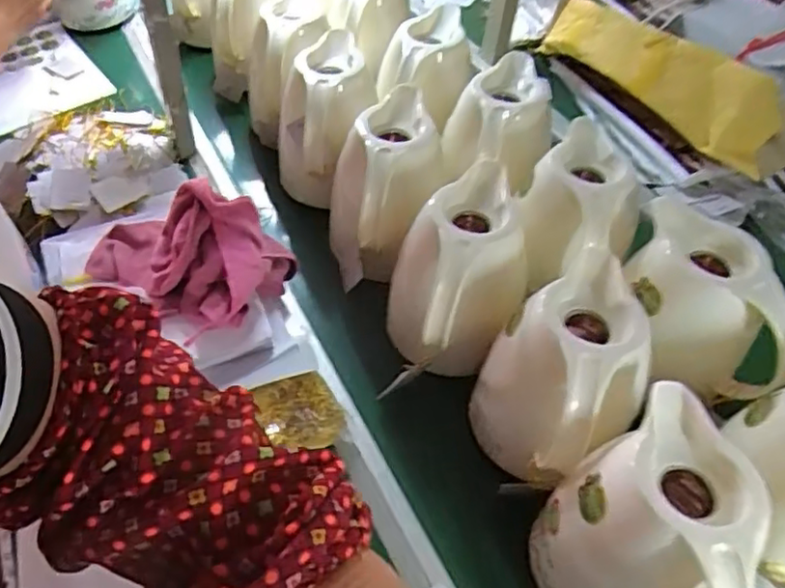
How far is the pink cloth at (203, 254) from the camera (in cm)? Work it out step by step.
Edge pixels: (121, 224), (277, 297)
Actual span ≈ 17.5 cm
Apparent span = √((277 - 121)² + (297 - 224)²) = 172 px
Focal length ≈ 650 px
Depth = focal length × actual span / apparent span = 650 × 17.5 / 172 = 66.1 cm
